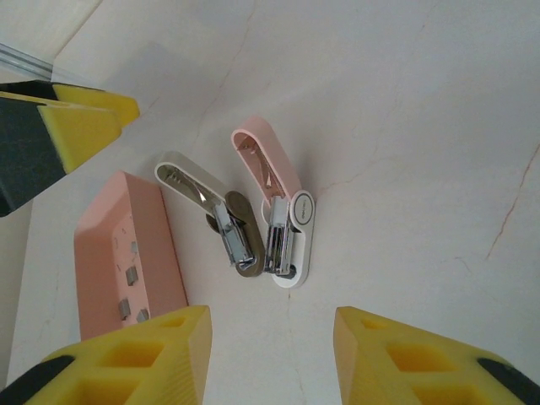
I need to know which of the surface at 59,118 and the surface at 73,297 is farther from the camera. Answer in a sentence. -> Of the surface at 59,118 and the surface at 73,297, the one with the larger depth is the surface at 73,297.
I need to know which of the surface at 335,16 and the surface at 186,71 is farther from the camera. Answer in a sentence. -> Of the surface at 335,16 and the surface at 186,71, the one with the larger depth is the surface at 186,71.
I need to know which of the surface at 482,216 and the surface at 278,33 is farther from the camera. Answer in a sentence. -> Of the surface at 482,216 and the surface at 278,33, the one with the larger depth is the surface at 278,33.
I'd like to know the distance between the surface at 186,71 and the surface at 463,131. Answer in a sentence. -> The real-world distance between the surface at 186,71 and the surface at 463,131 is approximately 29.7 centimetres.
